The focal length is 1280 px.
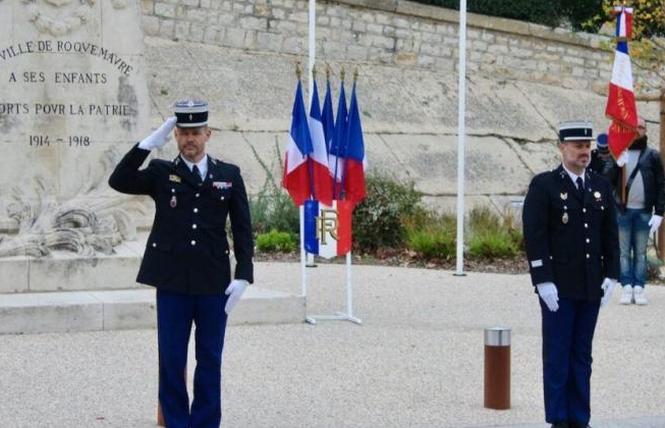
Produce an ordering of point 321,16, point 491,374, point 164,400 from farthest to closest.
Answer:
point 321,16 → point 491,374 → point 164,400

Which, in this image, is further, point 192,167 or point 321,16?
point 321,16

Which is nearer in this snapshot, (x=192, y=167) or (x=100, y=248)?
(x=192, y=167)

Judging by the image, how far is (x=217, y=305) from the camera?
6.50 metres

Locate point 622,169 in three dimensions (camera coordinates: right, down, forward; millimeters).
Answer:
(2928, -447, 12966)

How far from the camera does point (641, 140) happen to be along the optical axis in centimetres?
1304

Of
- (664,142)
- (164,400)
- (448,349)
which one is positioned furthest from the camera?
(664,142)

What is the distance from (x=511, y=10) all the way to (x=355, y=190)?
59.4 ft

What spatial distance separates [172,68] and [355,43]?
15.9ft

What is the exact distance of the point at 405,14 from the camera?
86.0 feet

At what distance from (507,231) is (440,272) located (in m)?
2.14

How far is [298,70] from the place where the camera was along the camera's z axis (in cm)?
1102

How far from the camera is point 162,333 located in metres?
6.44

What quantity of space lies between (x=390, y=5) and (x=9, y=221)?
15777mm

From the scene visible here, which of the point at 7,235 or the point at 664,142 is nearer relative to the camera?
the point at 7,235

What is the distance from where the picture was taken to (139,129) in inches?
463

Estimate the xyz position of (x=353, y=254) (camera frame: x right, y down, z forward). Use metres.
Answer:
(0.28, 0.52, 16.75)

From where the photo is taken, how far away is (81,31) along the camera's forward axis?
452 inches

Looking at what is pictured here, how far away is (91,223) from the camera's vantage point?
37.0 ft

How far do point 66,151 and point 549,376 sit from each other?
5754 mm

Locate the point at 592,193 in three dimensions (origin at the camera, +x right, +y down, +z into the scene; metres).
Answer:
(1.47, -0.12, 7.25)

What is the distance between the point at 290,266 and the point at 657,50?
13239 mm

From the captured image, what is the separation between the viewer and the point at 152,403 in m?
7.89
